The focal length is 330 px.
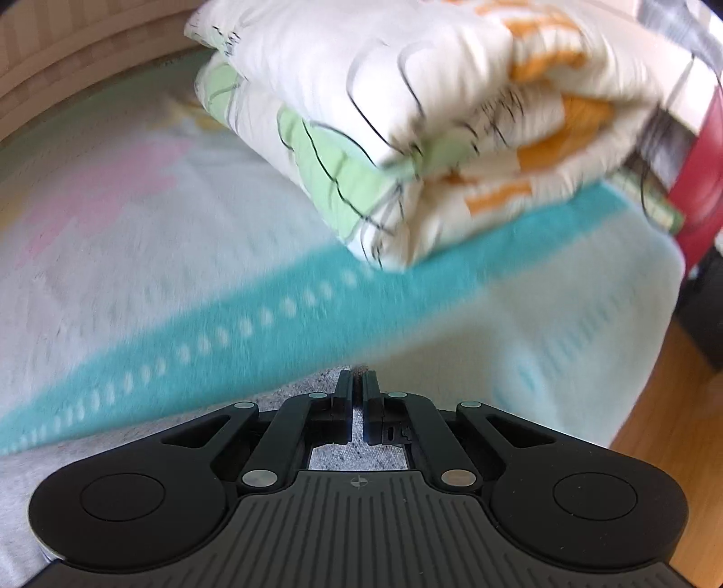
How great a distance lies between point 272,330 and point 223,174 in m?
0.22

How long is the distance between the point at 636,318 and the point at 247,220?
41.9 centimetres

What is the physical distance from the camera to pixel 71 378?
0.684 feet

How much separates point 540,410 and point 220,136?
493 mm

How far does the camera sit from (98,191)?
35.5cm

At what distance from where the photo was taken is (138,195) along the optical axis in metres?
0.34

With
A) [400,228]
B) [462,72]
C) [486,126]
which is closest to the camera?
[462,72]

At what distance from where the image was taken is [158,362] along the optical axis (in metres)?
0.22

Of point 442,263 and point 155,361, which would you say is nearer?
point 155,361

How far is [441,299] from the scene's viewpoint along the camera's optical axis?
0.874 ft

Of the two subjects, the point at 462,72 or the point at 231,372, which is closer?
the point at 462,72

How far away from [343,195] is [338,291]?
7.4cm

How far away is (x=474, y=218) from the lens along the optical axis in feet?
0.91

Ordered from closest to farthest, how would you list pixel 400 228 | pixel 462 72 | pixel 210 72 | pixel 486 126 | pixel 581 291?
pixel 462 72
pixel 486 126
pixel 400 228
pixel 581 291
pixel 210 72

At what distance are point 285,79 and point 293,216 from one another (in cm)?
14.0

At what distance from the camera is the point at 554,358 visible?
0.24 meters

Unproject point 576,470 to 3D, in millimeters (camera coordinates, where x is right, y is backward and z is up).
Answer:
(45, -54, -33)

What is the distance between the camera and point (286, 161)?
28.7 centimetres

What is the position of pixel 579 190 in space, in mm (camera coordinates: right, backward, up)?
(310, -383, 168)

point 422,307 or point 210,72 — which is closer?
point 422,307

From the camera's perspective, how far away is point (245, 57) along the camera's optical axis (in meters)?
0.22

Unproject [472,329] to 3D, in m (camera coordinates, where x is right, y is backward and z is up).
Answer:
(0.089, -0.254, -0.014)

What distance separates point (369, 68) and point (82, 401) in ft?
1.00
